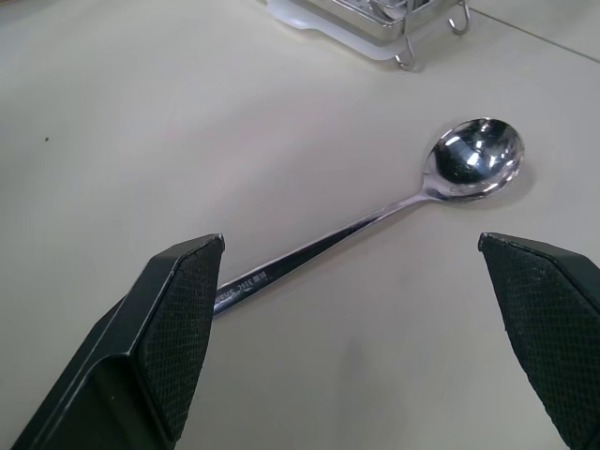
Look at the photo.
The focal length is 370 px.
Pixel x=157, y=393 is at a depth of 0.062 metres.
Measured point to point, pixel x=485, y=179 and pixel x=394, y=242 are 0.059 metres apart.
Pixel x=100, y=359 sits 0.055 metres from the camera.
